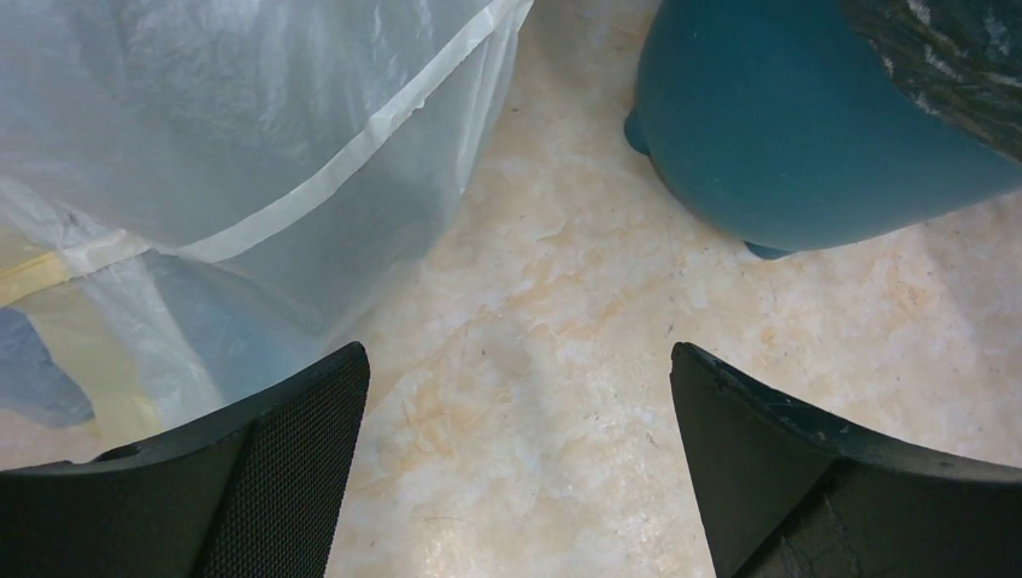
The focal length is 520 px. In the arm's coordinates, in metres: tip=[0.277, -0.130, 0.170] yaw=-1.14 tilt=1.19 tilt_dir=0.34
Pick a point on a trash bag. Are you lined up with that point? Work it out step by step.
Trash bag: pixel (242, 139)
Going straight down, the gripper lands at: (461, 404)
Offset right in the image ≈ -0.083 m
Offset up in the image ≈ 0.060 m
Image right, in the arm's axes = (cos(yaw), sin(yaw)) = (cos(-1.14), sin(-1.14)) = (0.418, -0.909)
Image up, in the arm's axes = (-sin(yaw), cos(yaw)) = (0.909, 0.418)
Move = offset right × image right + offset up × image up = -0.083 × (0.418, -0.909) + 0.060 × (0.909, 0.418) = (0.020, 0.101) m
Target = tip + move = (0.277, -0.130) + (0.020, 0.101) = (0.297, -0.029) m
Length of the move = √(0.020² + 0.101²) = 0.103 m
Lined up (within 0.02 m)? 0.103 ≥ 0.02, so no
